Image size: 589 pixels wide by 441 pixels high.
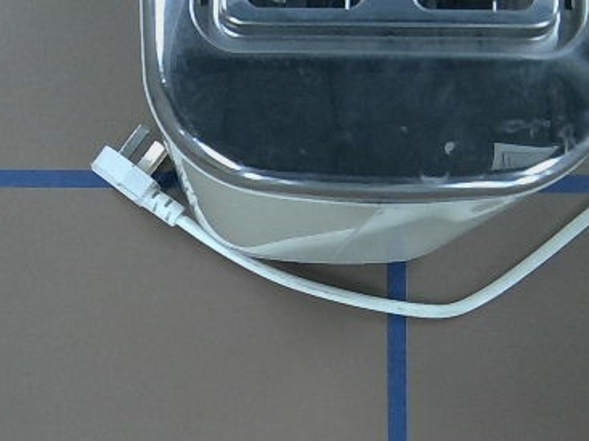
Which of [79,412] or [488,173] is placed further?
[79,412]

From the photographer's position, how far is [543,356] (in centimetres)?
40.2

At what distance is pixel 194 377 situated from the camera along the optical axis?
38.7 cm

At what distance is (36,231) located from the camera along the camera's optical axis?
0.40 metres

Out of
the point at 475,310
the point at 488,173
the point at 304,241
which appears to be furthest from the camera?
the point at 475,310

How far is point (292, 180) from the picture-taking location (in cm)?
22.7

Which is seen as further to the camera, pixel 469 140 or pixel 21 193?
pixel 21 193

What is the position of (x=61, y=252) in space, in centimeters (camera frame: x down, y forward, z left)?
(1.7, 39.5, 12.6)

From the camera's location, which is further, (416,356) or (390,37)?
(416,356)

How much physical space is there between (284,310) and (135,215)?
9.6cm

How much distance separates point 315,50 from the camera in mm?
231

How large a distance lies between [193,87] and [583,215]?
26.0 cm

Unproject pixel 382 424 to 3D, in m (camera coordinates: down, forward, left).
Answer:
(0.107, 0.389, -0.046)

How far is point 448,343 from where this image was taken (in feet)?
1.31

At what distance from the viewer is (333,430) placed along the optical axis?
0.39 metres

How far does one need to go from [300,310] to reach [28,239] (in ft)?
0.50

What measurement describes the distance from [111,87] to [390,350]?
20.9cm

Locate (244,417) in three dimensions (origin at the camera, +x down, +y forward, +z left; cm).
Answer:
(10.4, 38.5, 2.6)

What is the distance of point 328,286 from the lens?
39.3 centimetres

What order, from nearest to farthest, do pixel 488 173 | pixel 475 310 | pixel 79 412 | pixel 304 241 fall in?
pixel 488 173 → pixel 304 241 → pixel 79 412 → pixel 475 310

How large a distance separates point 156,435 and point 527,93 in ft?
0.83

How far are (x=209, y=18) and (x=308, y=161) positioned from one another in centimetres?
5.4

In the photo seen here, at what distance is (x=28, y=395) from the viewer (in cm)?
38.0
